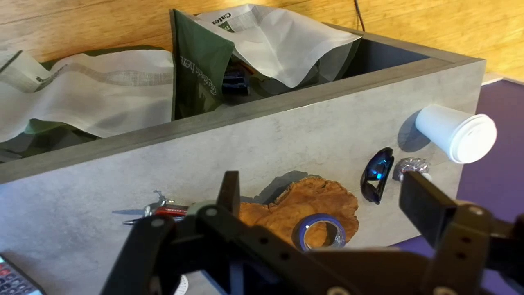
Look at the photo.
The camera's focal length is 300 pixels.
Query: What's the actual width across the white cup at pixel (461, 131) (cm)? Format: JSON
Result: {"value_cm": 8.6}
